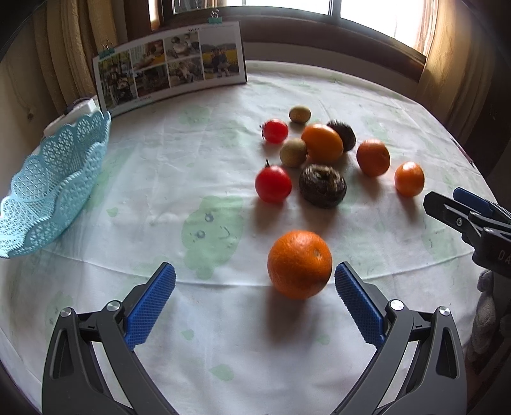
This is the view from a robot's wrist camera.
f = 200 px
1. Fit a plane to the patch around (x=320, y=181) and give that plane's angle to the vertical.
64 degrees
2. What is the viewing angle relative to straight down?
36 degrees
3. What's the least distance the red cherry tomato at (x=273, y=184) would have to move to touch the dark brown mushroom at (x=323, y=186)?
1.0cm
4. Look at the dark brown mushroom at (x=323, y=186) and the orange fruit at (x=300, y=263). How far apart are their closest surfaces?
4.3cm
